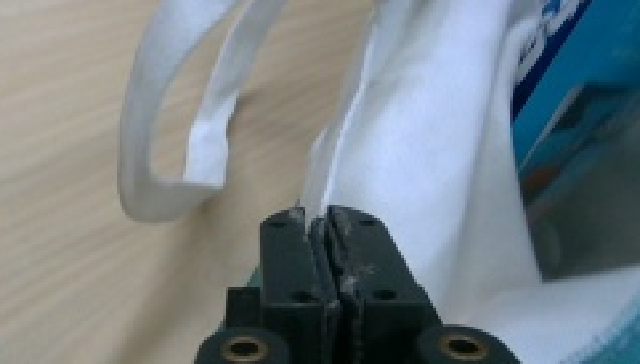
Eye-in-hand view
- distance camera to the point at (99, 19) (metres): 0.367
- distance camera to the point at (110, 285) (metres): 0.231
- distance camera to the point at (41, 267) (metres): 0.225
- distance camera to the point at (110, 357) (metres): 0.209
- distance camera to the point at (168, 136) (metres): 0.308
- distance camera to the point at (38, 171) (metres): 0.261
